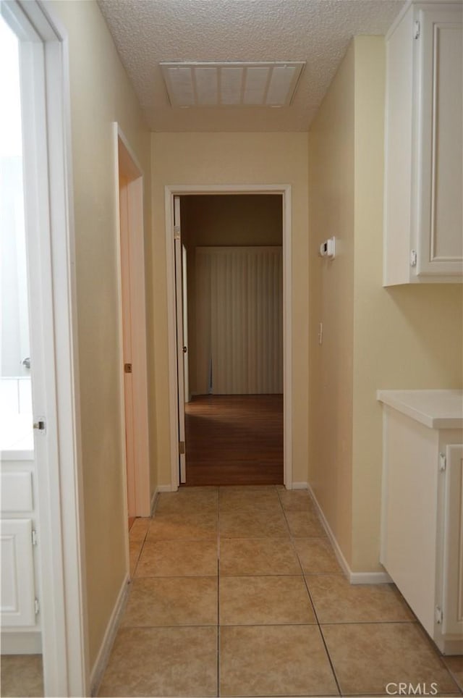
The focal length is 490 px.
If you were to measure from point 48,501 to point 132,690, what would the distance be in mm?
764

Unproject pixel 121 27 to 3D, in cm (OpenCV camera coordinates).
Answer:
(-47, -138, 212)

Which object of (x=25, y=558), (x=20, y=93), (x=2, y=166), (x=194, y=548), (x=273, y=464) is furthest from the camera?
(x=273, y=464)

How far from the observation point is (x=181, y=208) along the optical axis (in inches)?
269

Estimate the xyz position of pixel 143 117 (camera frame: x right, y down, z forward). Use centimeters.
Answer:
(-56, -146, 312)

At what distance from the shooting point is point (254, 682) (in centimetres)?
175

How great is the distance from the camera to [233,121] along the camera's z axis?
10.5 feet

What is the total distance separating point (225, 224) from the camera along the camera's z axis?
732 cm

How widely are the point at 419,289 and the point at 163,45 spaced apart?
164 cm

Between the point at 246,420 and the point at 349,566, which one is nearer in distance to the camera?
the point at 349,566

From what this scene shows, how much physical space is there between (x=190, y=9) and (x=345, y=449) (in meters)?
2.08

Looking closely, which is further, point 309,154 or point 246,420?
point 246,420

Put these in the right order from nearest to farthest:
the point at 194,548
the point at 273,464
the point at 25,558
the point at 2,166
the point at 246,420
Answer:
1. the point at 25,558
2. the point at 2,166
3. the point at 194,548
4. the point at 273,464
5. the point at 246,420

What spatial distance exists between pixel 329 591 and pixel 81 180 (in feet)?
6.80

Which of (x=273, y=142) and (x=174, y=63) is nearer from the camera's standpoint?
(x=174, y=63)

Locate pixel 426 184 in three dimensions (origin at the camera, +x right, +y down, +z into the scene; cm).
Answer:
(77, -65, 195)

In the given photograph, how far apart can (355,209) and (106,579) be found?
1924 mm

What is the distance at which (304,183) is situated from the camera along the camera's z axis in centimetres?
348

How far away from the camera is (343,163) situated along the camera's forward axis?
2465 millimetres

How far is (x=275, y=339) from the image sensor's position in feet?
24.3

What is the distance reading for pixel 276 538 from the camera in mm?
2859

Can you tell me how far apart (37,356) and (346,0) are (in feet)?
5.94

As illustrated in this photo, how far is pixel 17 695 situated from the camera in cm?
171
